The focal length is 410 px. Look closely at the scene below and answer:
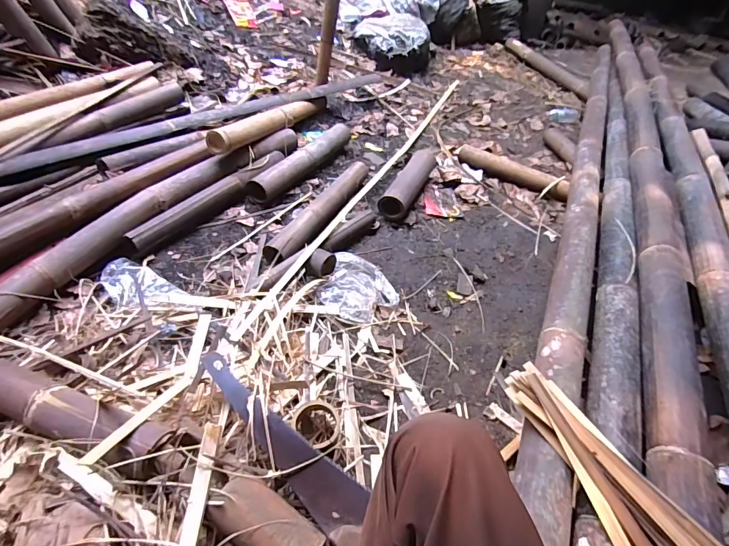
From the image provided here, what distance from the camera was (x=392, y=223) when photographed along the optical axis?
3.908 feet

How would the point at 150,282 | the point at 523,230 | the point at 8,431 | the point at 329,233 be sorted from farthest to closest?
the point at 523,230
the point at 329,233
the point at 150,282
the point at 8,431

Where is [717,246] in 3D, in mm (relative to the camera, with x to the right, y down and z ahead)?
(852, -65, 1002)

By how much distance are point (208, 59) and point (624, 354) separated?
1700mm

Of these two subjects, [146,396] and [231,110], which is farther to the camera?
[231,110]

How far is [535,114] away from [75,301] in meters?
1.88

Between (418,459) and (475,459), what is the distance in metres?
0.05

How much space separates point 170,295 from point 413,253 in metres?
0.61

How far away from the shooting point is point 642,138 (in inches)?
52.25

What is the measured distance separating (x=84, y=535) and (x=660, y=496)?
0.80 metres

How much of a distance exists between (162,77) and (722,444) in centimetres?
178.1

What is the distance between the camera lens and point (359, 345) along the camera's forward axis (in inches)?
35.50

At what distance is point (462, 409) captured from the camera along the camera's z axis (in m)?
0.82

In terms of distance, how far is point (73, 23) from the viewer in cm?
124.1

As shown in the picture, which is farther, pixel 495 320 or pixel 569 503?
pixel 495 320

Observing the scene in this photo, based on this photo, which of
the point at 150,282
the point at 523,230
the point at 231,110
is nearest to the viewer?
the point at 150,282

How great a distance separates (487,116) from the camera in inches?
72.42

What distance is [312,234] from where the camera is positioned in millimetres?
1059

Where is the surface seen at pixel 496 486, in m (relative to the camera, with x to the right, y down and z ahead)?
(0.120, 0.194, 0.375)

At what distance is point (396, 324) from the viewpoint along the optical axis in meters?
0.96

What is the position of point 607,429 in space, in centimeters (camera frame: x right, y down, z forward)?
(40.2, 25.9, 68.5)

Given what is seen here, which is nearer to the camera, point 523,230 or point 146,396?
point 146,396

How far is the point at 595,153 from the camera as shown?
1.36m
